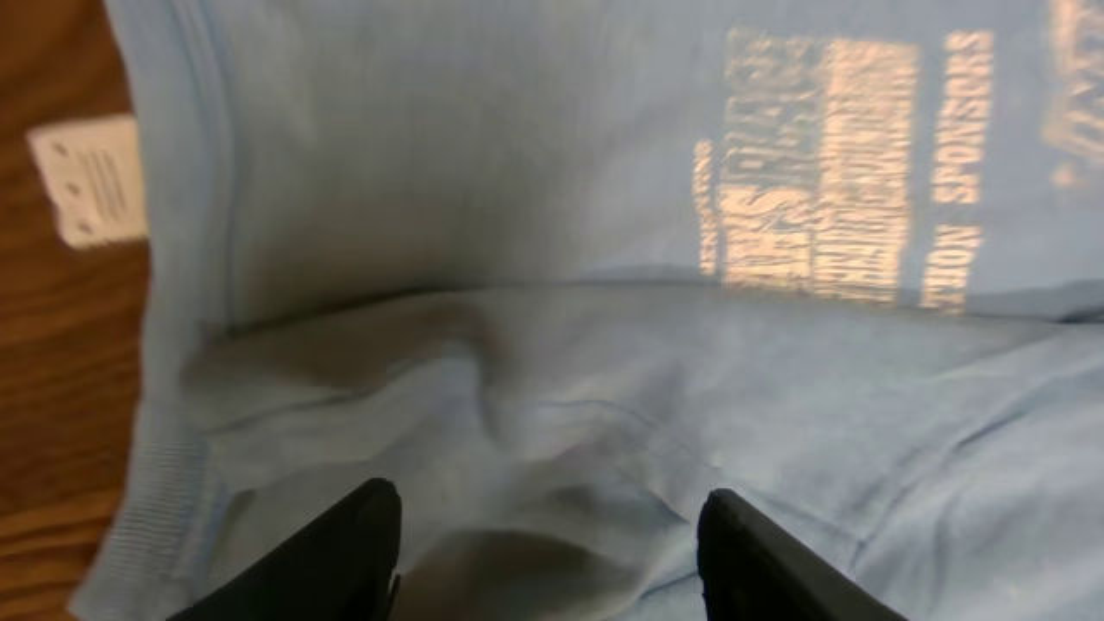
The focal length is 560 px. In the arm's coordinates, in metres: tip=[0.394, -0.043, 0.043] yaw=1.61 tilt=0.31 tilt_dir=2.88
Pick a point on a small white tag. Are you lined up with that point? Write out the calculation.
Small white tag: at (90, 178)
Spot straight below the gripper: (531, 410)
Error right in the picture ≈ -0.102 m
Error up in the picture ≈ 0.057 m
Picture right, in the arm's axes = (cos(yaw), sin(yaw)) = (cos(1.61), sin(1.61)) = (-0.039, 0.999)
Picture up, in the arm's axes = (-sin(yaw), cos(yaw)) = (-0.999, -0.039)
Move = error right * picture right + error up * picture up = -0.102 * (-0.039, 0.999) + 0.057 * (-0.999, -0.039) = (-0.053, -0.104) m
New position = tip + move = (0.394, -0.043) + (-0.053, -0.104) = (0.341, -0.147) m
Length of the move = sqrt((-0.053)^2 + (-0.104)^2) = 0.117 m
Lined up (within 0.02 m)? 0.117 >= 0.02, so no
